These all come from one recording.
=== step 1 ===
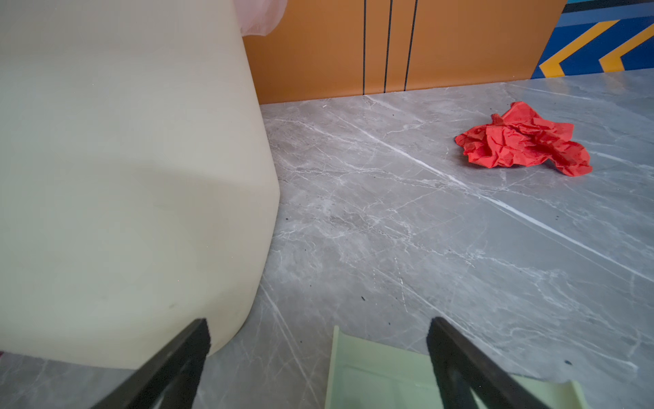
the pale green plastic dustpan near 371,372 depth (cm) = 14.3
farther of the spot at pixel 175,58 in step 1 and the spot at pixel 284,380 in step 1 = spot at pixel 284,380 in step 1
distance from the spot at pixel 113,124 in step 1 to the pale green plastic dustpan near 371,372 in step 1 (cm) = 17.1
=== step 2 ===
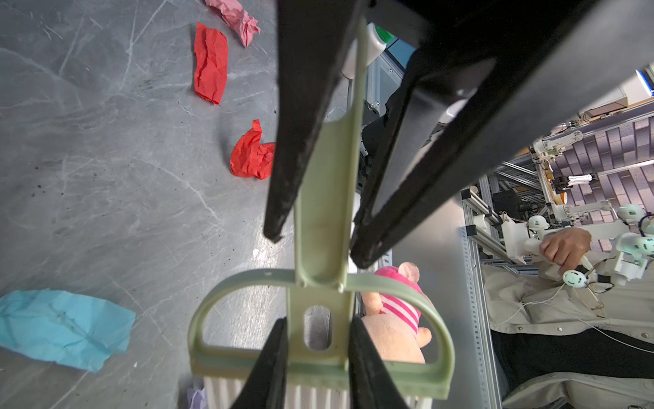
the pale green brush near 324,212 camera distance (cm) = 7.2
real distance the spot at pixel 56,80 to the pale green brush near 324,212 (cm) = 26.9
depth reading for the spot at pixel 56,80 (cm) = 19.1
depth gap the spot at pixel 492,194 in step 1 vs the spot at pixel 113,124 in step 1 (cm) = 15.4
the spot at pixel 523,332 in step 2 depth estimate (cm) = 68.5
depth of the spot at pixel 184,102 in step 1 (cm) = 9.0
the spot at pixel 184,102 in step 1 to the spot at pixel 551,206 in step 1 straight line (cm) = 28.7
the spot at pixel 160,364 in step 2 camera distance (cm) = 19.2
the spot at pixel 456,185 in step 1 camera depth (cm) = 23.3
